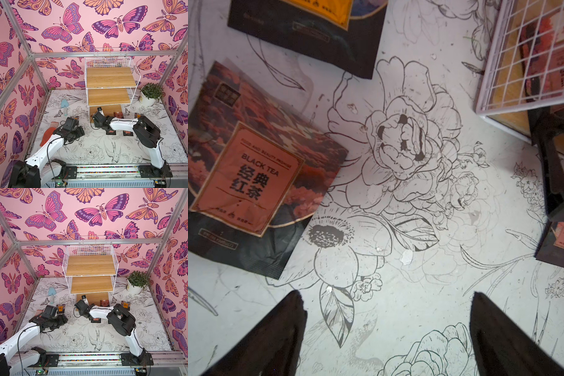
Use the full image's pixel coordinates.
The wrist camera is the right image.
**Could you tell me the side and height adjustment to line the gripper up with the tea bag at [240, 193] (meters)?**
Roughly 0.081 meters to the left and 0.032 meters up.

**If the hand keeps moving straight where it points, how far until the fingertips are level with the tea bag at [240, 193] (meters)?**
0.039 meters in the pointing direction.

